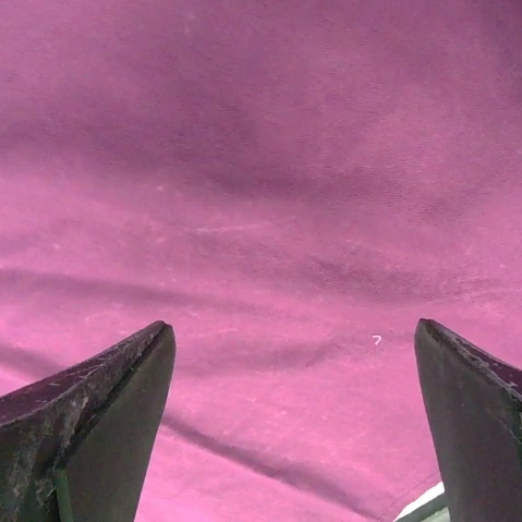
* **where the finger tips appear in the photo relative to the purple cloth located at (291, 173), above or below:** below
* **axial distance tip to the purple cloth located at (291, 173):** 45 mm
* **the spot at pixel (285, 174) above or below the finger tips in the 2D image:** above
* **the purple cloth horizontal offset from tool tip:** left by 1 mm
